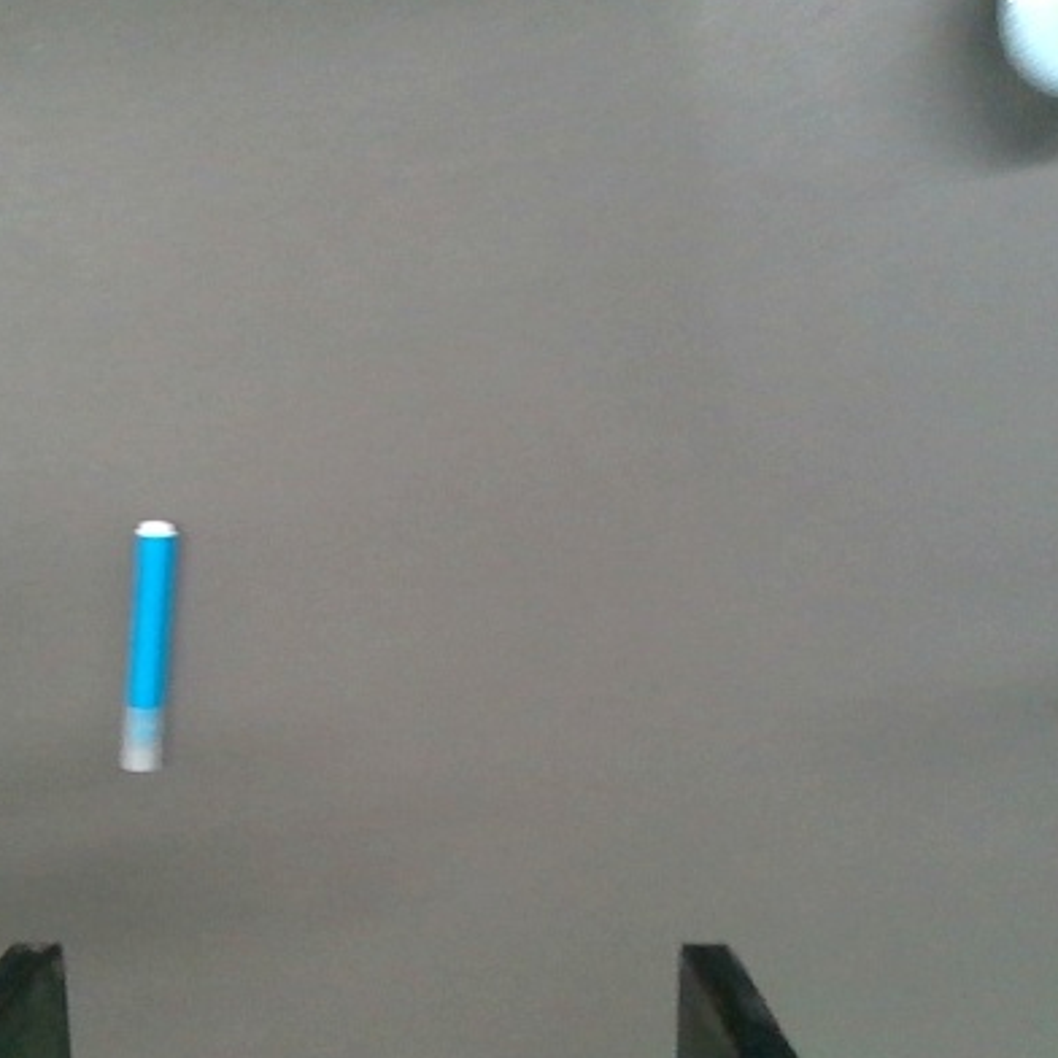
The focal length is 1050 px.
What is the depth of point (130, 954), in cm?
58.5
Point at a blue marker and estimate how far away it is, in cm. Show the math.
Position in the image: (157, 541)
Edges: (140, 771), (158, 521)
Apparent span = √((158 − 140)² + (771 − 521)²) = 251 px
Real span ≈ 13.6 cm
Depth = focal length × real span ÷ apparent span = 1050 × 13.6 ÷ 251 = 56.9 cm
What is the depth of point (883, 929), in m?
0.57
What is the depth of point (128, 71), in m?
0.47
